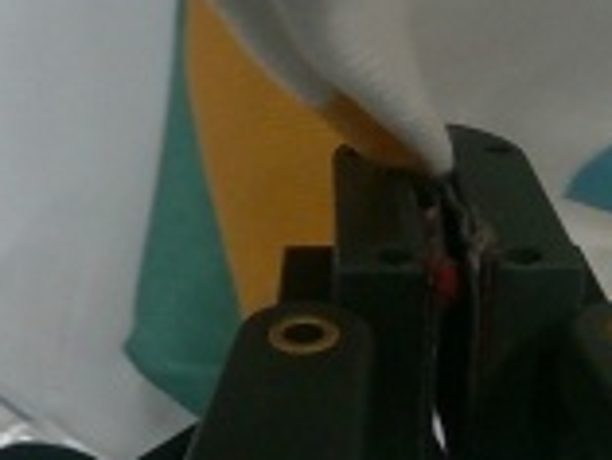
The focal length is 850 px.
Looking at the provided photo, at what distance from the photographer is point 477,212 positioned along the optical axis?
0.090 m

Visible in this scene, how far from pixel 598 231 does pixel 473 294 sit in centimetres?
10.9

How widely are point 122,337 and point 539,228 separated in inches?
6.17

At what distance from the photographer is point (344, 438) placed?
0.210ft

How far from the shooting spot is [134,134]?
250mm

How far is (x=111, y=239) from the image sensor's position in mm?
236

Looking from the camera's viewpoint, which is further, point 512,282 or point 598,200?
point 598,200

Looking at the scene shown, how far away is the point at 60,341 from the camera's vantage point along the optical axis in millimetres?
225

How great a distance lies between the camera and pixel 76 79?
260 millimetres

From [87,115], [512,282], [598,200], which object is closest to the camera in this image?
[512,282]

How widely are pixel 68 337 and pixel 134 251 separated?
0.028 metres

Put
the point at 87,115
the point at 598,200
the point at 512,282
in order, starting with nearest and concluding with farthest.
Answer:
1. the point at 512,282
2. the point at 598,200
3. the point at 87,115

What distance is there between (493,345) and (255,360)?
0.024m

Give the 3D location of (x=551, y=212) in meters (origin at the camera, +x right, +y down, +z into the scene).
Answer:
(0.026, -0.002, 0.090)

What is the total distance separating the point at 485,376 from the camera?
83 mm

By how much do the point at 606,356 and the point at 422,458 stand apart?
22mm

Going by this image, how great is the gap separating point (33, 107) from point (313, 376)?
8.27 inches

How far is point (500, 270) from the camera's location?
0.080 metres

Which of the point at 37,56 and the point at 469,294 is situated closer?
the point at 469,294

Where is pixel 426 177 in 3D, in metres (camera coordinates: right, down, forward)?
(0.015, -0.007, 0.106)

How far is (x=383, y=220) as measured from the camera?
92mm

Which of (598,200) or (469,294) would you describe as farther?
(598,200)

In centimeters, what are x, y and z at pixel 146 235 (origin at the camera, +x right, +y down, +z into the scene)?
(-4.4, 0.1, 23.5)
